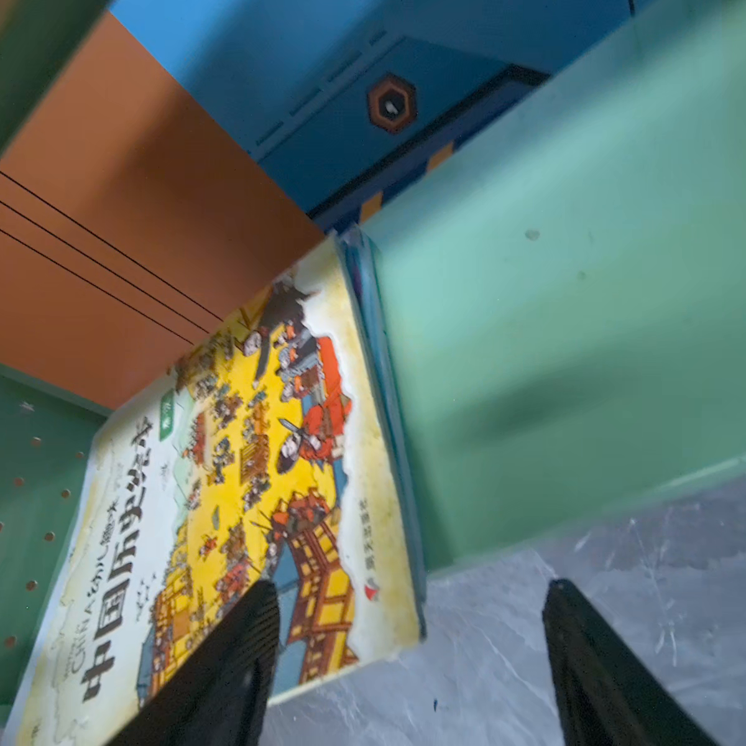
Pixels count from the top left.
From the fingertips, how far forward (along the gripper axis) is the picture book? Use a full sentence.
The along-axis distance from the fingertips to the picture book works out to 3.5 in.
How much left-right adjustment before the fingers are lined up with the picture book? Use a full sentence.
Measured sideways from the fingers, the position of the picture book is 3.0 in to the left.
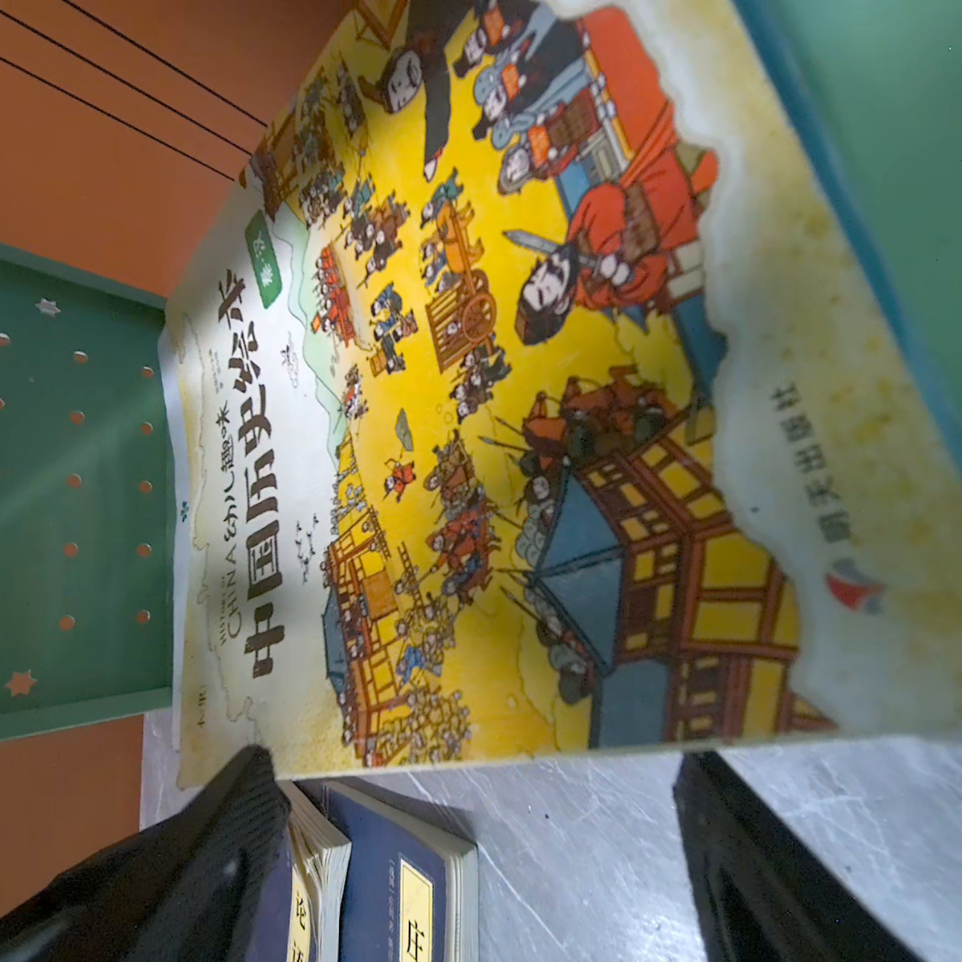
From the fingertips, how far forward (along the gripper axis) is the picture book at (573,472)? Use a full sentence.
The along-axis distance from the fingertips to the picture book at (573,472) works out to 1.4 in.
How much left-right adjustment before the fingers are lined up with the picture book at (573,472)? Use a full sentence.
Measured sideways from the fingers, the position of the picture book at (573,472) is 0.8 in to the right.
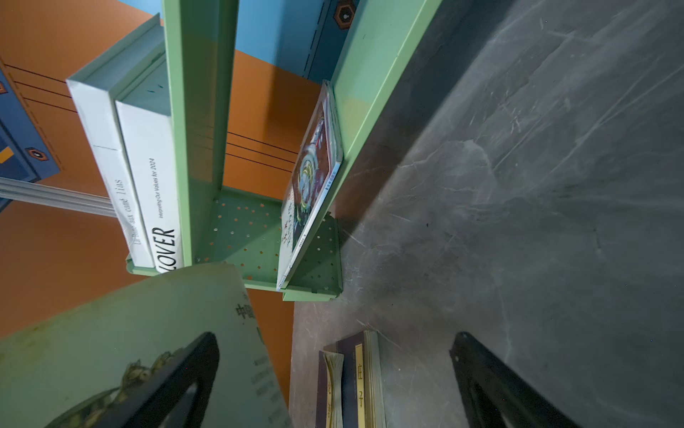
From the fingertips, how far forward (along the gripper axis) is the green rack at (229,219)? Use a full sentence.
The along-axis distance from the fingertips to the green rack works out to 13.9 in.
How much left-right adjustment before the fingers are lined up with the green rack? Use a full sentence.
Measured sideways from the fingers, the position of the green rack is 8.4 in to the left.
